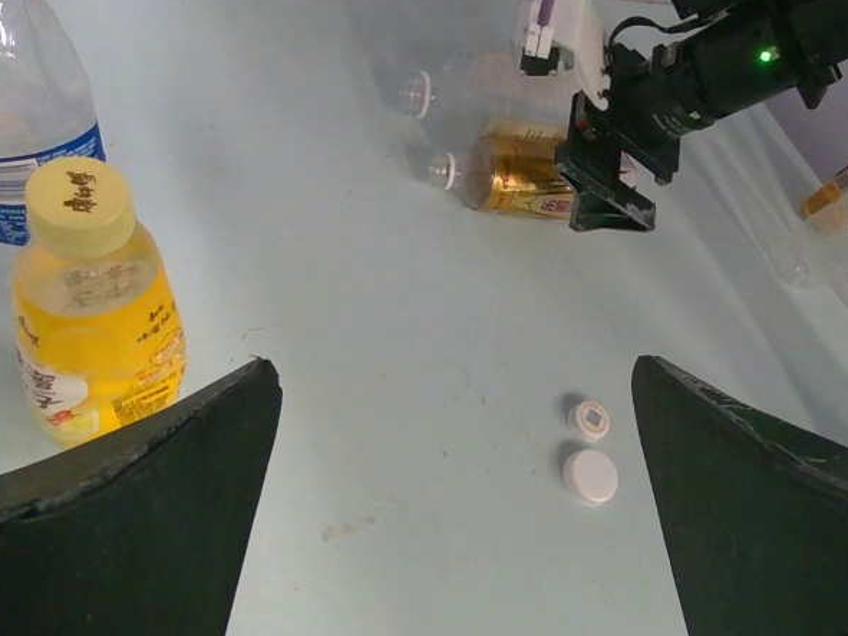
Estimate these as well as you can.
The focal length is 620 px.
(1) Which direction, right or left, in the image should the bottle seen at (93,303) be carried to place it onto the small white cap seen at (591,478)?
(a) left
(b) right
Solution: b
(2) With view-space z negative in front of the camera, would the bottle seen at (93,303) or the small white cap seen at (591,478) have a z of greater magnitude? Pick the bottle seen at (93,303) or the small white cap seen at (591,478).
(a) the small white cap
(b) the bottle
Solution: a
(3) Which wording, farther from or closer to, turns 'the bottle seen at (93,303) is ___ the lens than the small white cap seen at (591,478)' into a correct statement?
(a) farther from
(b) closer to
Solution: b
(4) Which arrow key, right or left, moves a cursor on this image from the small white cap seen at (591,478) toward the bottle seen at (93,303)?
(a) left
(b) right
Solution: a
